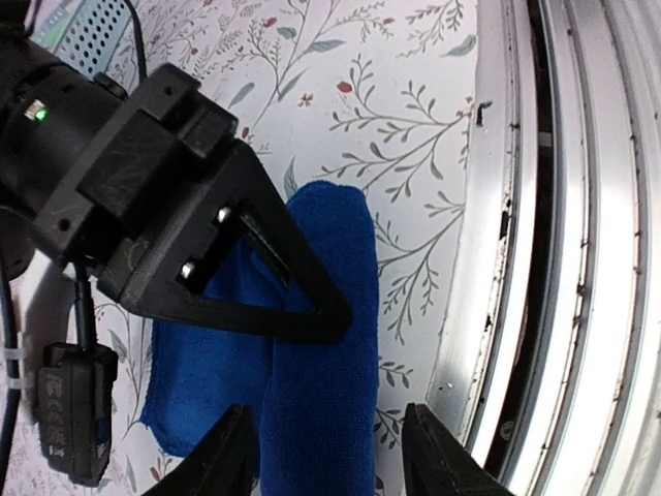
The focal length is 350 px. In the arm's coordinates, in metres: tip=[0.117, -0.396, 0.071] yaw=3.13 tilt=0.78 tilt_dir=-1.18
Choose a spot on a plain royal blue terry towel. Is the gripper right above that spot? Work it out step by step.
Plain royal blue terry towel: at (311, 395)
Spot straight below the gripper: (356, 404)
Error right in the image ~ -0.015 m
Error up in the image ~ 0.004 m
Image right, in the arm's axes = (cos(yaw), sin(yaw)) = (cos(3.13), sin(3.13)) = (-1.000, 0.012)
Image up, in the arm's axes = (-sin(yaw), cos(yaw)) = (-0.012, -1.000)
Move = error right * image right + error up * image up = -0.015 * (-1.000, 0.012) + 0.004 * (-0.012, -1.000) = (0.015, -0.004) m
Target = tip + move = (0.117, -0.396) + (0.015, -0.004) = (0.132, -0.400) m
Distance to move = sqrt(0.015**2 + (-0.004)**2) = 0.016 m
Lined up (within 0.02 m)? 0.016 < 0.02, so yes
